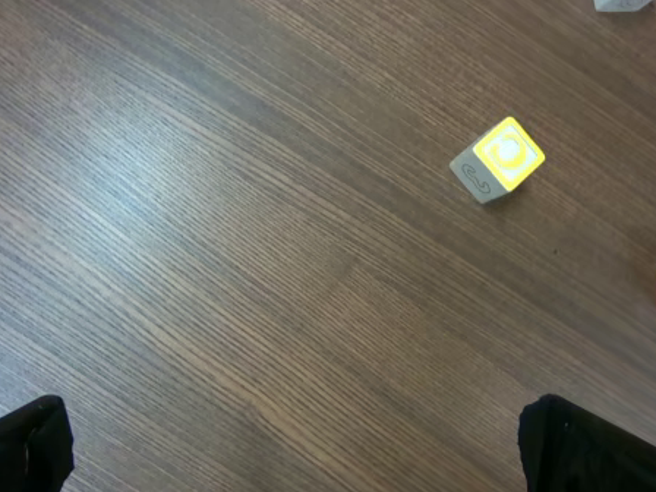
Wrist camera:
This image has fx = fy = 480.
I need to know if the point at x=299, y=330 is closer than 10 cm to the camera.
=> No
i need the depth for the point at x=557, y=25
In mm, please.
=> Maybe 302 mm.
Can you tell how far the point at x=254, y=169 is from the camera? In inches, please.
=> I'd estimate 10.2 in.
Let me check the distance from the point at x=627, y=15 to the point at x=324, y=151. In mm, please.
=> About 219 mm.
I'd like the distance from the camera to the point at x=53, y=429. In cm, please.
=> Around 8.7 cm.
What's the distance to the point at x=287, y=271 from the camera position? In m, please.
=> Approximately 0.254 m.
